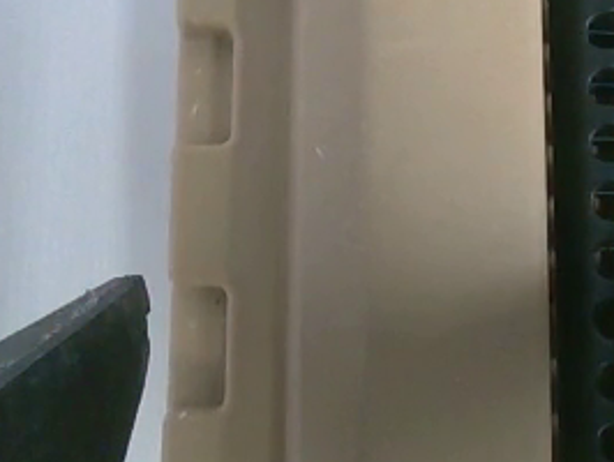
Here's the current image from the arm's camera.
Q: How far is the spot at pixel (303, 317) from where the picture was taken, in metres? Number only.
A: 0.139
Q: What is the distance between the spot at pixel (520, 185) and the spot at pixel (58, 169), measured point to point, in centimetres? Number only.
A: 22.5
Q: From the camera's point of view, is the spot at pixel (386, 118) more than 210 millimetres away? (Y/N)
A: N
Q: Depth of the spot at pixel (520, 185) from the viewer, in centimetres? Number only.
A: 13.8
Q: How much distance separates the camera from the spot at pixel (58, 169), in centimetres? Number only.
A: 32.8
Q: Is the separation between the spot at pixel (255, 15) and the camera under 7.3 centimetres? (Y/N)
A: N
